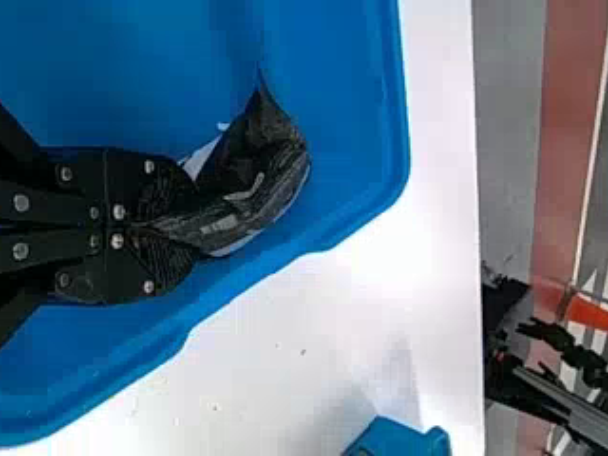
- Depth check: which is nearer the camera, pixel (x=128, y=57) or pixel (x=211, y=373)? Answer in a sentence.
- Between pixel (x=211, y=373) and pixel (x=128, y=57), the nearer to the camera turns out to be pixel (x=128, y=57).
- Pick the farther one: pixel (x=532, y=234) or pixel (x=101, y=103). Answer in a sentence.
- Of pixel (x=532, y=234) and pixel (x=101, y=103), the more remote from the camera is pixel (x=532, y=234).
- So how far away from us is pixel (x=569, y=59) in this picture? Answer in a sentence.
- Looking through the camera, pixel (x=569, y=59) is about 219.2 centimetres away.
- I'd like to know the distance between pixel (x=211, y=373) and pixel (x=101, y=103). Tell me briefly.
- Straight-line distance, pixel (x=211, y=373) to pixel (x=101, y=103): 19.3 centimetres.
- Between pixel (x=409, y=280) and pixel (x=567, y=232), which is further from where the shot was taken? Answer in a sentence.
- Ranking pixel (x=567, y=232) and pixel (x=409, y=280) by depth, the farther comes out as pixel (x=567, y=232).
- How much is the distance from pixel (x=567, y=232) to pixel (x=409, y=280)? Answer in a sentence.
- The direct distance between pixel (x=567, y=232) and pixel (x=409, y=280) works out to 319.5 centimetres.
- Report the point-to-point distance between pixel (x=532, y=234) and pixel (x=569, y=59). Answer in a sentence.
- Measured point to point, pixel (x=532, y=234) and pixel (x=569, y=59) are 106.0 centimetres apart.
